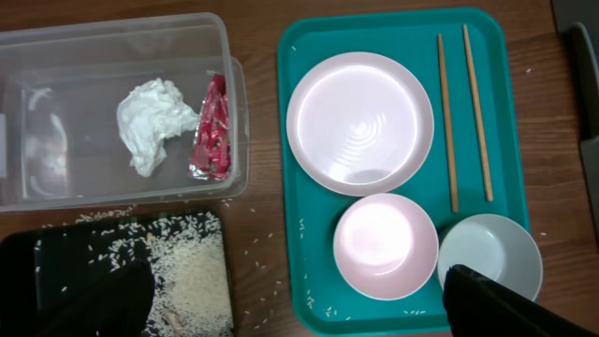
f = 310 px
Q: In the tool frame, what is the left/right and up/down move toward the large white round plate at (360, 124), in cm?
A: right by 7.9 cm and down by 5.2 cm
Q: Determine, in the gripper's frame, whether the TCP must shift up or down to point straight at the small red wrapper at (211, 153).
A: down
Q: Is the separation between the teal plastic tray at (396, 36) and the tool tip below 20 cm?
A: no
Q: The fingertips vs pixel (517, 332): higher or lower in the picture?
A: higher
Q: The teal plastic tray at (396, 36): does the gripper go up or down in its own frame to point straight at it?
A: up
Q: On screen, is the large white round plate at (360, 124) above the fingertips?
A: yes
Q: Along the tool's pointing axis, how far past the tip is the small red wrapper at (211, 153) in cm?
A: 28.2 cm
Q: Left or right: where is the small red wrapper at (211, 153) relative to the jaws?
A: left
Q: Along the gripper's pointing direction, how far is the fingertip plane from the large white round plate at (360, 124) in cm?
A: 31.6 cm
